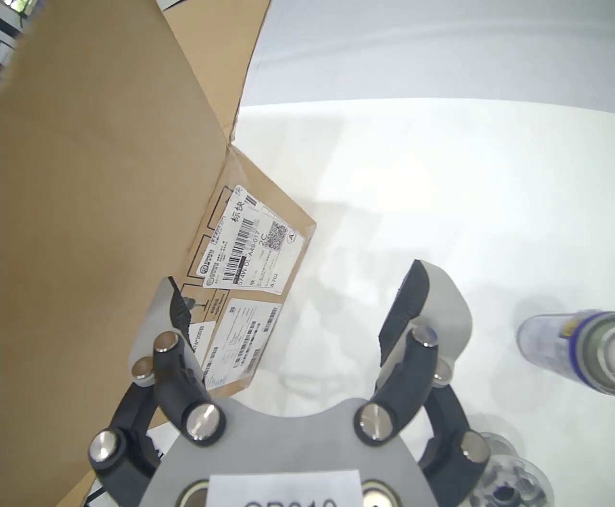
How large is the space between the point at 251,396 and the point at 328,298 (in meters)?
0.160

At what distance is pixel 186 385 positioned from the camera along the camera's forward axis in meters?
0.068

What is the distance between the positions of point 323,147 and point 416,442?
347 mm

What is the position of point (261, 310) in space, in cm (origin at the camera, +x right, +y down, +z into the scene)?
(-4.4, 6.5, 26.7)

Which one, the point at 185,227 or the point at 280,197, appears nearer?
the point at 185,227

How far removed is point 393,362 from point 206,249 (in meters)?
0.147

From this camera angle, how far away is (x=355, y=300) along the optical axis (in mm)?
258

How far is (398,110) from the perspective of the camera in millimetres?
275

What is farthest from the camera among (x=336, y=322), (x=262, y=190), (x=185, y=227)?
(x=336, y=322)

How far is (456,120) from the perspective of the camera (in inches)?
9.50

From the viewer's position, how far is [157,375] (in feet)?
0.232

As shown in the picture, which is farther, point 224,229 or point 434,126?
point 434,126

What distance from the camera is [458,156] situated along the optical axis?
0.235m

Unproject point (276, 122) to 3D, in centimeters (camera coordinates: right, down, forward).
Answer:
(-3.8, -21.5, 36.9)

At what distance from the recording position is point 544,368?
6.55 inches

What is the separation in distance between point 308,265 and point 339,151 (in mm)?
156

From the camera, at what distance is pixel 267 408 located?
0.922 ft
